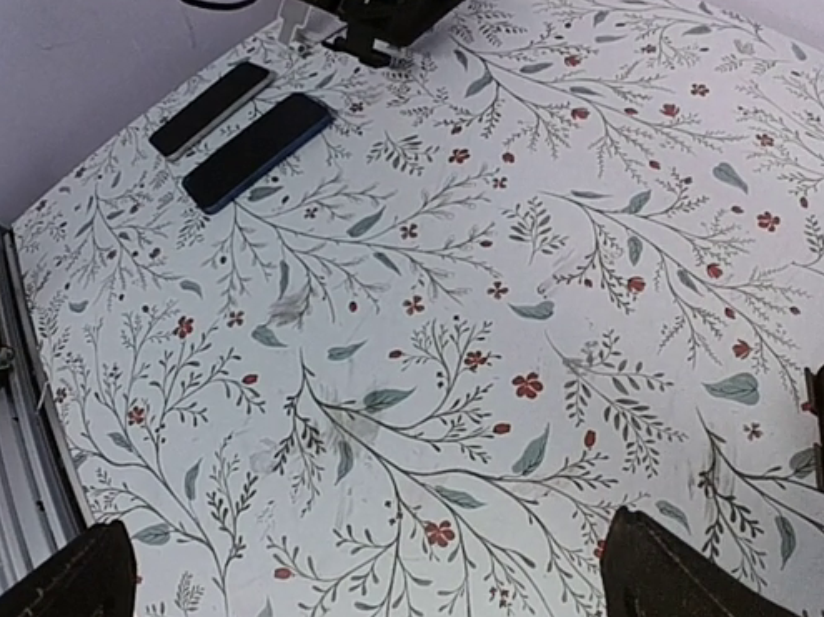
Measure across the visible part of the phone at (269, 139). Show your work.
Real span ≈ 14.6 cm
Opposite edges: (194, 199), (319, 101)
Span in the image = √((319 − 194)² + (199 − 101)²) = 159 px
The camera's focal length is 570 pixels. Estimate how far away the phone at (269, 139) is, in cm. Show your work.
Distance from the camera = focal length × real span / span in the image = 570 × 14.6 / 159 = 52.3 cm
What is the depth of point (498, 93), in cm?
46.0
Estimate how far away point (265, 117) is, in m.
0.533
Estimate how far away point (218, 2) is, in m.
0.695
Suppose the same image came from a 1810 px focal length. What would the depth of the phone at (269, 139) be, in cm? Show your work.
Distance from the camera = focal length × real span / span in the image = 1810 × 14.6 / 159 = 166.2 cm
